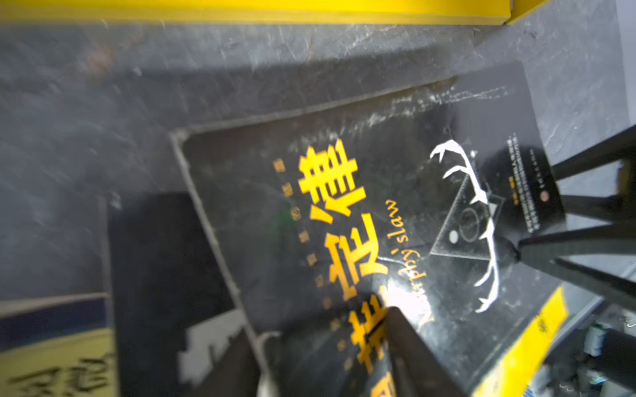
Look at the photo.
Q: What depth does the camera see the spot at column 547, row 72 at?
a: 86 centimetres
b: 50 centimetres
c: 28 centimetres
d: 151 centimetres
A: c
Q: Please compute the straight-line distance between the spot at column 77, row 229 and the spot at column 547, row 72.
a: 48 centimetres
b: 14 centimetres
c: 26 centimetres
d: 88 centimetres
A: a
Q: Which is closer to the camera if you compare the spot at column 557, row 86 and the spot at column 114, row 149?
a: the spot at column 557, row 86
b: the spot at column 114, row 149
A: b
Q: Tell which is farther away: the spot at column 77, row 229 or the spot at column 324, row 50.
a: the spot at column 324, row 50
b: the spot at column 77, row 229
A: a
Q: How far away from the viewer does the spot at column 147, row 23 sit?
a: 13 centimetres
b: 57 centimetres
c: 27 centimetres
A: a
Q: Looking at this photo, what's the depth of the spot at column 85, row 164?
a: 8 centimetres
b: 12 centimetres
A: b
